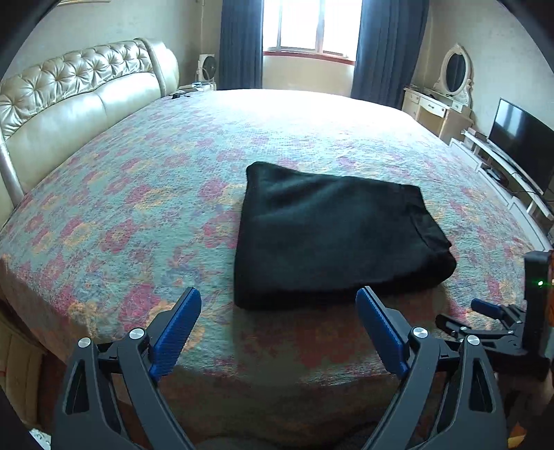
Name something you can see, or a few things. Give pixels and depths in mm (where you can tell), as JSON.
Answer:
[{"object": "television", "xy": [523, 145]}, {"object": "oval mirror", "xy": [454, 73]}, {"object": "padded cream headboard", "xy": [69, 104]}, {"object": "flowered bedspread", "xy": [139, 194], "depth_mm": 378}]

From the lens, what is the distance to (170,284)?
240mm

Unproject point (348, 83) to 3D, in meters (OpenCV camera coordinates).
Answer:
(1.057, -2.247, 2.504)

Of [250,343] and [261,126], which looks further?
[261,126]

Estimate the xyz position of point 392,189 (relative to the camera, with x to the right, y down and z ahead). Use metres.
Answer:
(0.194, -0.071, 0.318)

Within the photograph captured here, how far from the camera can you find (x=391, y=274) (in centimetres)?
21.5

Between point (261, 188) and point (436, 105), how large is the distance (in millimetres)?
2662

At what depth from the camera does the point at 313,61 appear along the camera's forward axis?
233.8 cm

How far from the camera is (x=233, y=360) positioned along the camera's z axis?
0.184 meters

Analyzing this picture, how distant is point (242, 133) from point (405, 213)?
20.88 inches

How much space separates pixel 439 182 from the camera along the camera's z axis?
501 mm

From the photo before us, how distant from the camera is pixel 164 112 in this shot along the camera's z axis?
35.81 inches

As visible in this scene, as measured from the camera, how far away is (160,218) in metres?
0.325

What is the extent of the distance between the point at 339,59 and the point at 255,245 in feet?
11.145

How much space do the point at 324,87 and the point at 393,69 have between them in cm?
114.9

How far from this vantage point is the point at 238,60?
223.9 cm

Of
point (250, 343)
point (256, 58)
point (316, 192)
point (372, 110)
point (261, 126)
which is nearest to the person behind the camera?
point (250, 343)

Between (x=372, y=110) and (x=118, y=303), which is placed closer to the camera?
(x=118, y=303)
